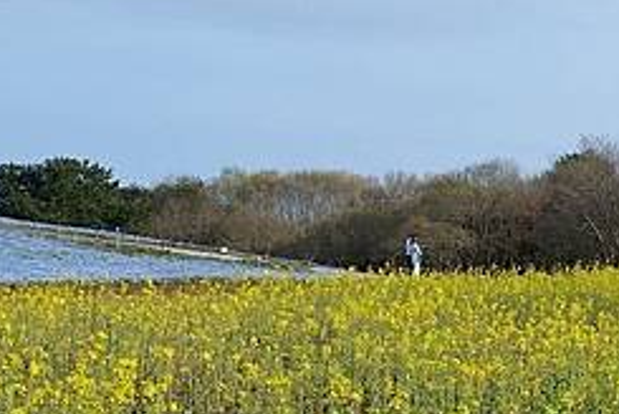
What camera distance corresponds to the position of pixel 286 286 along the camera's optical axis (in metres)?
18.0

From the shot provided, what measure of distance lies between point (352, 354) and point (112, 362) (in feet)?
7.68

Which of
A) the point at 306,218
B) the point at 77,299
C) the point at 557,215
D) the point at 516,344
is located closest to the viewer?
the point at 516,344

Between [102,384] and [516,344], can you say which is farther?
[516,344]

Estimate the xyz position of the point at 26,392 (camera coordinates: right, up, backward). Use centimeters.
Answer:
(-183, -121, -851)

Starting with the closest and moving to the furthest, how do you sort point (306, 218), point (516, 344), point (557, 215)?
point (516, 344) < point (557, 215) < point (306, 218)

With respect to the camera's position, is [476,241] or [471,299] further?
[476,241]

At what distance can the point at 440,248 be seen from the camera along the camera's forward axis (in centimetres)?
4453

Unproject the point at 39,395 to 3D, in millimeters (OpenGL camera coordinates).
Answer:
(-1561, -1094, -7599)

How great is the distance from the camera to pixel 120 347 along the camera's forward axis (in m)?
11.8

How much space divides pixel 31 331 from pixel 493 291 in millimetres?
7772

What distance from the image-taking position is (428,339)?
11.4 meters

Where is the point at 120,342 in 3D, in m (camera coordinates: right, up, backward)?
(-1.73, -1.25, -12.02)

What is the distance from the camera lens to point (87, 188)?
59.6m

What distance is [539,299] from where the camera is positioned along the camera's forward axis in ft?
57.6

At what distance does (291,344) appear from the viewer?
12.6 metres

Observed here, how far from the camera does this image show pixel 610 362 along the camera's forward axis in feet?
35.9

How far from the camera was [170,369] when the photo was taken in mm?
10968

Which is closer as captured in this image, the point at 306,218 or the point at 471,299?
the point at 471,299

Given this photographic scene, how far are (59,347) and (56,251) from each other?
1938 centimetres

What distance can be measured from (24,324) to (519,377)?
496 cm

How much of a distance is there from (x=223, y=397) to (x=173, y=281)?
42.6 ft

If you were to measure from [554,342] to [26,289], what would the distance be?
8251 millimetres
